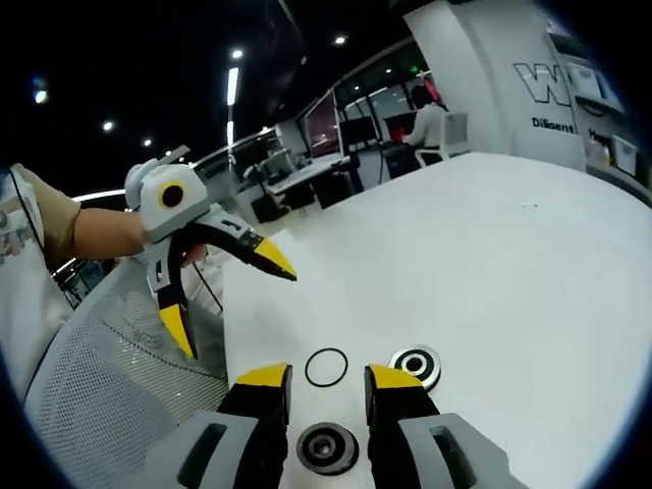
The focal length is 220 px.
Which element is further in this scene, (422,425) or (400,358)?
(400,358)

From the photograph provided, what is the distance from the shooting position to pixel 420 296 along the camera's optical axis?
8.74 inches

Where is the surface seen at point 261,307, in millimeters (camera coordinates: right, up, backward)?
(-100, -72, -304)

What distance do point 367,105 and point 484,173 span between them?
3558mm

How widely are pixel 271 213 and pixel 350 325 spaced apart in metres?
3.318

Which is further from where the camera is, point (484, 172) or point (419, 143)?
point (419, 143)

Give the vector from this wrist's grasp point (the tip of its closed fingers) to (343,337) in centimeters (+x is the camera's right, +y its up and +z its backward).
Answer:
(1.1, -2.0, -8.7)

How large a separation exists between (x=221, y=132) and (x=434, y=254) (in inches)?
178.96

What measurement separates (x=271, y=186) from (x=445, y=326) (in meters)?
0.756

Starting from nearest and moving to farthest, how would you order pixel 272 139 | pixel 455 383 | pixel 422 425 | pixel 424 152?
pixel 422 425, pixel 455 383, pixel 424 152, pixel 272 139

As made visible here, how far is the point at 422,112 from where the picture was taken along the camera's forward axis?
54.28 inches

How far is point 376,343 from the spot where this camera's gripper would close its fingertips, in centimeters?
8.2

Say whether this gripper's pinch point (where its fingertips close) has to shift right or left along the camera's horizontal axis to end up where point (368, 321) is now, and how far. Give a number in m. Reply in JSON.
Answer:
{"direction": "right", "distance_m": 0.038}

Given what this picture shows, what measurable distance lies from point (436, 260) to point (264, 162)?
3.271 metres

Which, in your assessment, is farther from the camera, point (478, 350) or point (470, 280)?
point (470, 280)

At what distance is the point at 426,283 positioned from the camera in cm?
23.6

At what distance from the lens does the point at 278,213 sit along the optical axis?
3322 mm

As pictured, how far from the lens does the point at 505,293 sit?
0.174m

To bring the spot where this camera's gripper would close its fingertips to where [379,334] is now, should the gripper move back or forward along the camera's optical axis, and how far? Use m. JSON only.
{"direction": "forward", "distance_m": 0.075}

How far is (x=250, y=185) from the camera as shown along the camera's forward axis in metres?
3.135

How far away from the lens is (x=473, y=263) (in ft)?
0.758

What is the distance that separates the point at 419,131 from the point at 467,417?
198.1 centimetres

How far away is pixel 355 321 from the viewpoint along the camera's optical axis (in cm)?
22.7

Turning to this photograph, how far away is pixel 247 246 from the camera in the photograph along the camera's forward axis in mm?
191

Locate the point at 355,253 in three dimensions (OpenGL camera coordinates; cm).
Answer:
(4.2, 0.8, -34.5)

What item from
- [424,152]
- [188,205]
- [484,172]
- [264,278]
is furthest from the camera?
[424,152]

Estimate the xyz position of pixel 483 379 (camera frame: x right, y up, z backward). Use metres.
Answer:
(0.124, -0.097, -0.119)
